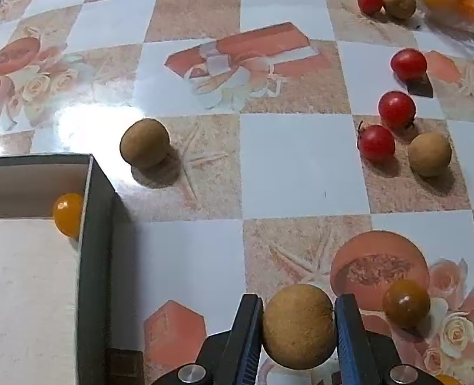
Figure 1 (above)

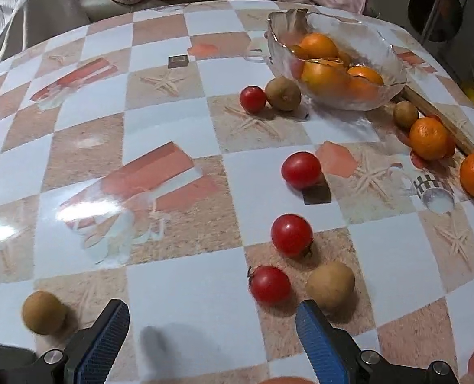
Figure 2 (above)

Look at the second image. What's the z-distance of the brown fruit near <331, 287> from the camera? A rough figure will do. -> Roughly 0.11 m.
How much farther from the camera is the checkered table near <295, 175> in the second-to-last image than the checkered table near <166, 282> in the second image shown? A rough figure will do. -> 0.06 m.
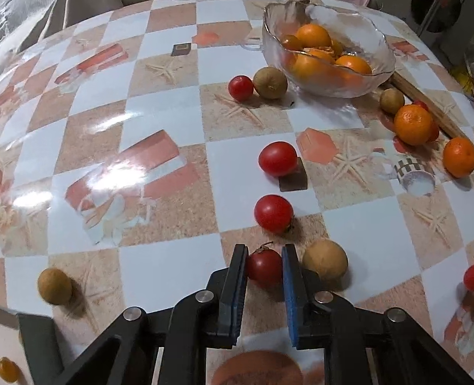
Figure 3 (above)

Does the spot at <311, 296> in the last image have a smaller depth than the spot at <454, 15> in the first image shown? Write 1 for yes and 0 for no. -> 1
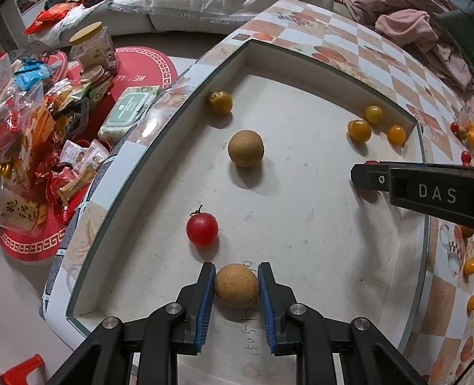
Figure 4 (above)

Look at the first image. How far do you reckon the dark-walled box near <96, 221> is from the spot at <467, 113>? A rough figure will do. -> Roughly 0.24 m.
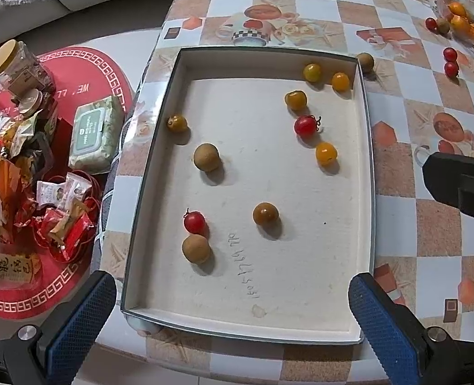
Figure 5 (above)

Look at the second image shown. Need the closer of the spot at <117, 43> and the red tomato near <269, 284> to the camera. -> The red tomato near <269, 284>.
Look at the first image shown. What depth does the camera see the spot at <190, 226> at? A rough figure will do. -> Roughly 0.18 m.
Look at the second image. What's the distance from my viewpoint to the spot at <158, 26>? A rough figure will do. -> Roughly 0.28 m.
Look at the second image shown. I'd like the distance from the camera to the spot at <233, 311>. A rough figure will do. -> Roughly 0.13 m.
